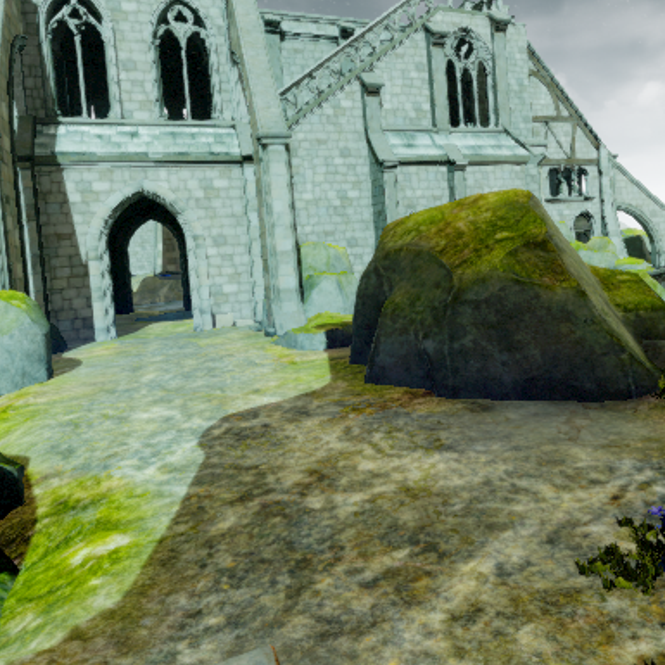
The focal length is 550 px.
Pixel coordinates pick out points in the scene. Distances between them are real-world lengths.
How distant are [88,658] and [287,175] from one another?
13.7 metres

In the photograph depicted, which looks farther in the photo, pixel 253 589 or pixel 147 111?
pixel 147 111

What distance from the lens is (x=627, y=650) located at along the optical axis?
9.72 feet

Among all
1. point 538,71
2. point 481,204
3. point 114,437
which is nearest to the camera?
point 114,437

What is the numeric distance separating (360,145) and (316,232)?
13.1 feet

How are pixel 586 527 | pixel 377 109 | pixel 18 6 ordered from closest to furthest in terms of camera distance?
1. pixel 586 527
2. pixel 18 6
3. pixel 377 109

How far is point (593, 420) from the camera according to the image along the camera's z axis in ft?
21.7

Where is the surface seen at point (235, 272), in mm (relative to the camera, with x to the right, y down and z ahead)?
(-3249, -2225, 19928)

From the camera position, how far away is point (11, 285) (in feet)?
47.7

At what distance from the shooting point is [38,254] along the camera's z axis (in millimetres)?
18027

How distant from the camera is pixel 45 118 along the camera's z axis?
18277mm

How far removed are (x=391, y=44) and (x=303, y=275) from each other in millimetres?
11246

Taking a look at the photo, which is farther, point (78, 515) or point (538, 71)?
point (538, 71)

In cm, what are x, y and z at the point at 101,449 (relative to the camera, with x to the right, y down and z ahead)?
(-290, 144, 790)

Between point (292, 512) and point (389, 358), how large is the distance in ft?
14.7

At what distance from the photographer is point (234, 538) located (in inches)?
200

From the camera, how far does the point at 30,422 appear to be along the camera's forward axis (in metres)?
9.82

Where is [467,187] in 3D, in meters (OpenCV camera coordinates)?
(5.76, -6.20, 22.35)

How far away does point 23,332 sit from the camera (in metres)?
12.6

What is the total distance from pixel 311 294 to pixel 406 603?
1351cm

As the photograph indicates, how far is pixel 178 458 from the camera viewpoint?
7.20m

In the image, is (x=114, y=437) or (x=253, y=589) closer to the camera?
(x=253, y=589)

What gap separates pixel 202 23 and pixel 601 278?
16.6m
